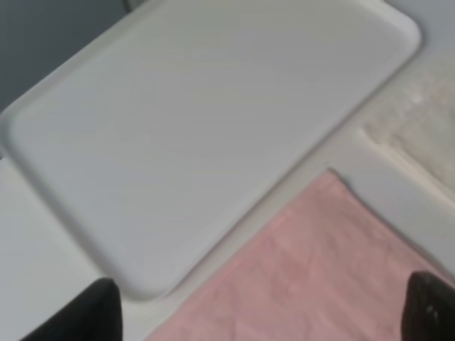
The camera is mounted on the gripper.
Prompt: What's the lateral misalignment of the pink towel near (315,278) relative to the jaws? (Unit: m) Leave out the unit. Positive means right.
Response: +0.053

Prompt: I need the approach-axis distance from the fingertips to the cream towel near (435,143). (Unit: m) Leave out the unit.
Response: 0.277

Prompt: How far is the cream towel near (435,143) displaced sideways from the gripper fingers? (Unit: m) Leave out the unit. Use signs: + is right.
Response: +0.164

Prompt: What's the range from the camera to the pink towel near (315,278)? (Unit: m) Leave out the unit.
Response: 0.357

